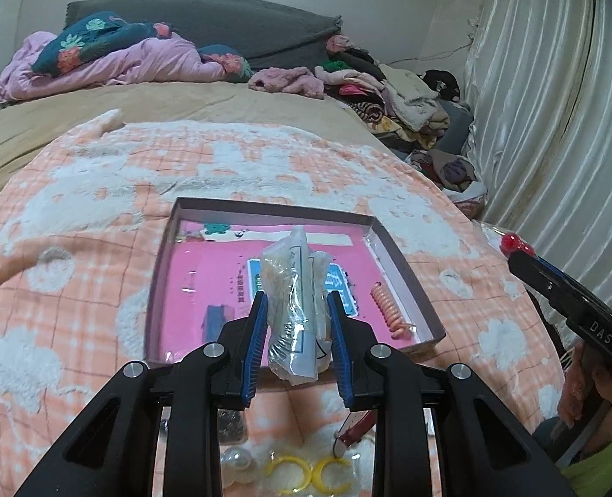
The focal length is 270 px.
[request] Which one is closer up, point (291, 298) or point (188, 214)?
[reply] Point (291, 298).
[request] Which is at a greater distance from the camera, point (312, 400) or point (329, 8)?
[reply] Point (329, 8).
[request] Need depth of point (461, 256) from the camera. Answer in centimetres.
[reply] About 47.8 centimeters.
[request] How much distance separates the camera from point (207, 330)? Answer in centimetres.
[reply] About 20.8 centimeters.
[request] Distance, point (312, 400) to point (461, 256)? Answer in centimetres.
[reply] About 42.1 centimeters.
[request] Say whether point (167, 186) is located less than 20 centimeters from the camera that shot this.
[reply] No.
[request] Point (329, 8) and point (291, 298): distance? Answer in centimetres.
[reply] About 234.4 centimeters.
